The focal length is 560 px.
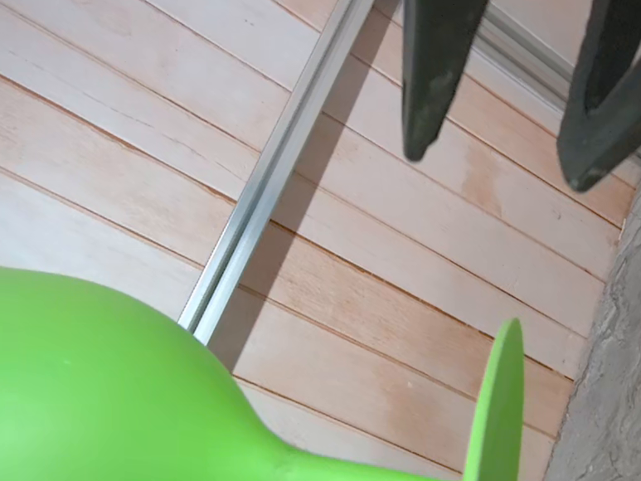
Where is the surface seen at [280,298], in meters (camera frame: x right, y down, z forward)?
(-0.033, 0.054, 0.559)

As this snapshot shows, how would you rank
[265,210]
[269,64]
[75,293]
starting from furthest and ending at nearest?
[269,64]
[265,210]
[75,293]

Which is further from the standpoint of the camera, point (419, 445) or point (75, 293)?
point (419, 445)

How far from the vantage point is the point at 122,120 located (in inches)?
21.94

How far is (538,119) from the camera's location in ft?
2.00

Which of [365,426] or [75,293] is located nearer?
[75,293]

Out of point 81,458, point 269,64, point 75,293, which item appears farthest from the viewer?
point 269,64

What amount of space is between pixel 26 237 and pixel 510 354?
0.50 meters

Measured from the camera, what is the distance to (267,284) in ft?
1.83

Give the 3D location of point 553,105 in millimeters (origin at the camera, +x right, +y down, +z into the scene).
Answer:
(267, -145, 613)

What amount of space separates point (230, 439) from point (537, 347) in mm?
519

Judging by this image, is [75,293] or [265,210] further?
[265,210]

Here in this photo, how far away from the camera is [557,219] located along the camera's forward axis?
0.60 meters

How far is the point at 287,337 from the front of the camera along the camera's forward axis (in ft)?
1.82

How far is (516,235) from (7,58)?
0.48 meters

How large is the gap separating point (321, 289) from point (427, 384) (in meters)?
0.14

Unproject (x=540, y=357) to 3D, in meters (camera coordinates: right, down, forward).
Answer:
(0.244, 0.122, 0.575)

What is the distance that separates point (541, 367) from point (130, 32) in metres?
0.50

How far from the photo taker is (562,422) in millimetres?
541

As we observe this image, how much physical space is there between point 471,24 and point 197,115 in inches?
20.09

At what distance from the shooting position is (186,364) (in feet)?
0.47

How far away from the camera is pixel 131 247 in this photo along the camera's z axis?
1.796 ft

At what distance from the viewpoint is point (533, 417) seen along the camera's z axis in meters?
0.57
